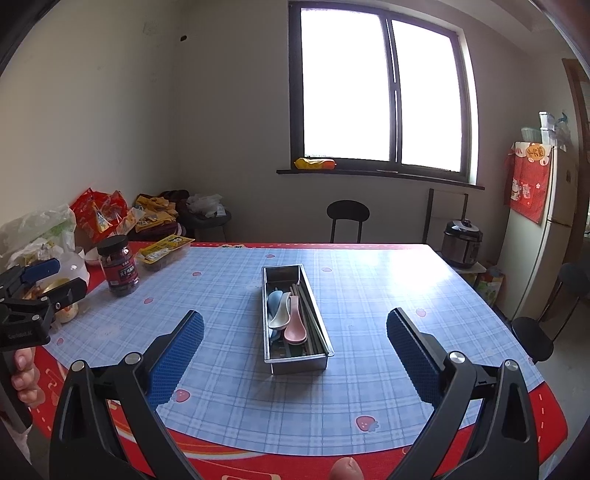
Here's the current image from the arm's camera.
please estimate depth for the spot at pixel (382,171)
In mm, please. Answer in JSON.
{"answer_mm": 1326}
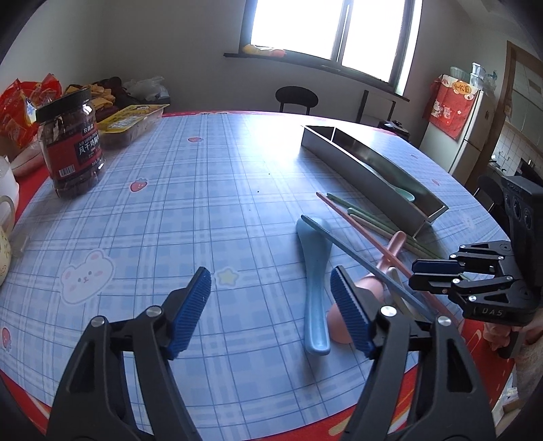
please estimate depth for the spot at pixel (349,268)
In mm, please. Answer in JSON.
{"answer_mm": 183}
